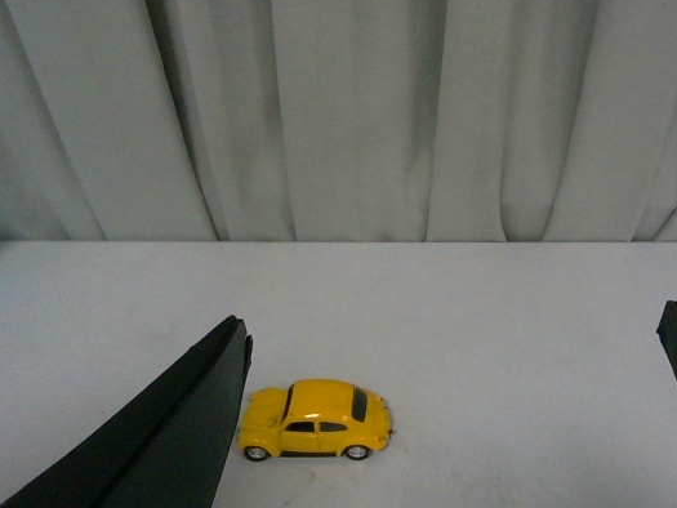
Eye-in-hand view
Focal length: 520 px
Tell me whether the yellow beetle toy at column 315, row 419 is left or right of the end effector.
Left, I think.

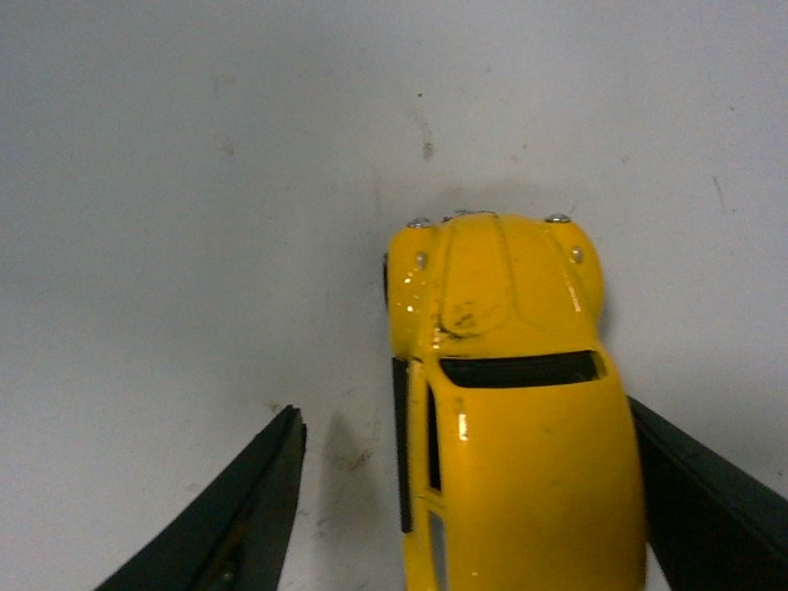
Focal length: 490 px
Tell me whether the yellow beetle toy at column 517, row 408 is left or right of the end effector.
Right, I think.

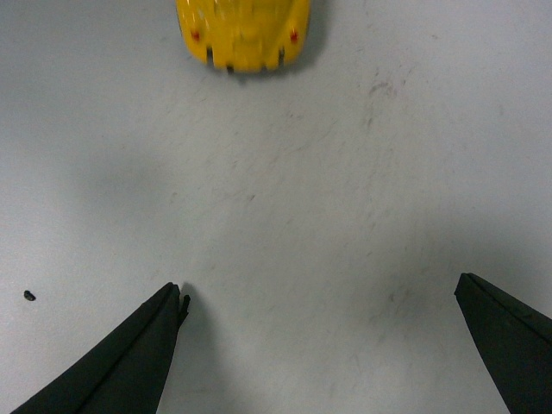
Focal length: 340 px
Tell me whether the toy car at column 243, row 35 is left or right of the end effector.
Left, I think.

